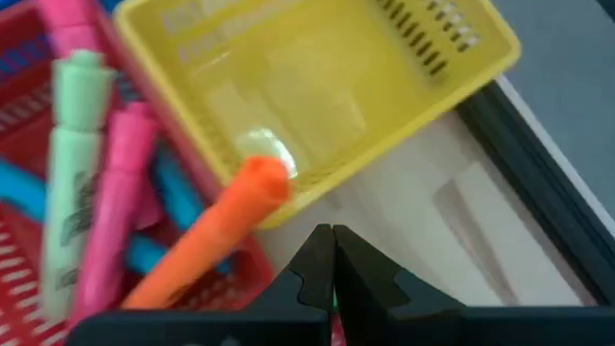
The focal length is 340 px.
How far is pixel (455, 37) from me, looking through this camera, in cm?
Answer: Around 18.6 cm.
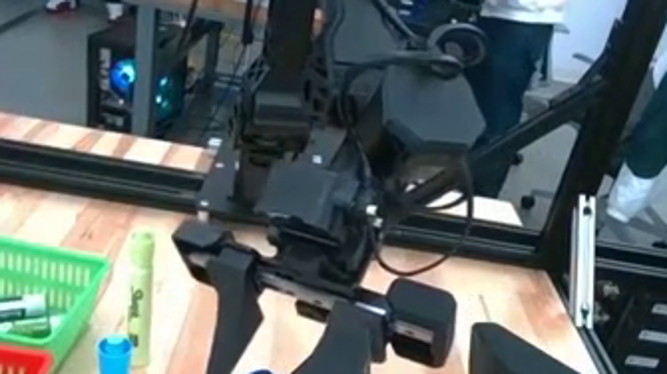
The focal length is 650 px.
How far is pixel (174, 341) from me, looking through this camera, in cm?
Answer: Around 54.5 cm.
